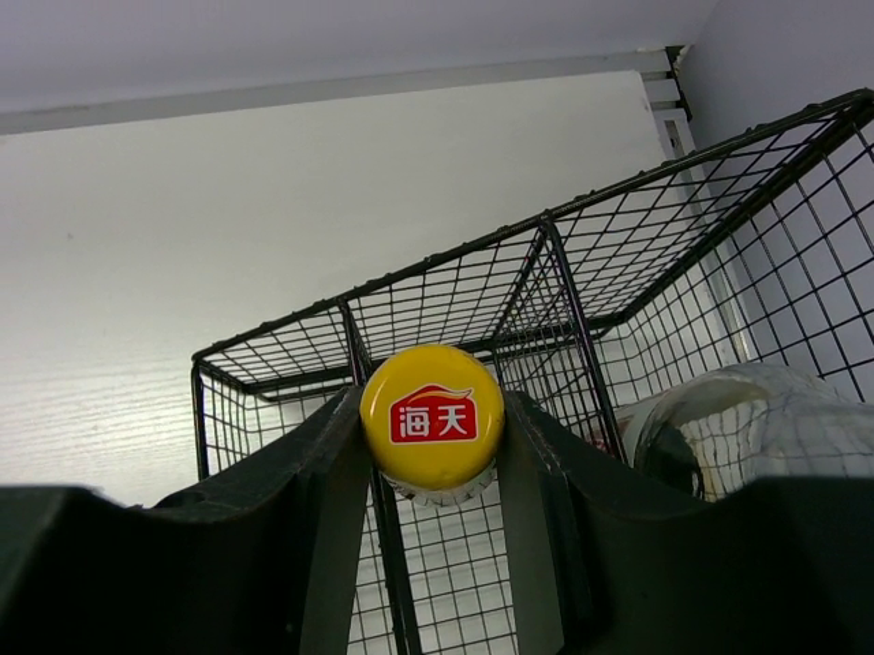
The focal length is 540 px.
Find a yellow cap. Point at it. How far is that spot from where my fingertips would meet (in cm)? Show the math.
Where the fingertips would meet: at (432, 400), depth: about 14.9 cm
Yellow cap: at (432, 403), depth: about 12.0 cm
Ahead = object depth - fingertip depth = 12.0 - 14.9 = -2.9 cm
Right of the fingertips: about 0.0 cm
Down from the fingertips: about -0.3 cm
Straight-line distance = sqrt(ahead^2 + right^2 + down^2) = sqrt((-2.9)^2 + 0.0^2 + (-0.3)^2) = 2.9 cm
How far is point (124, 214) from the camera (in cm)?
37.9
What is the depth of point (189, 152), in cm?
39.6
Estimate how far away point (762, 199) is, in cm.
18.7
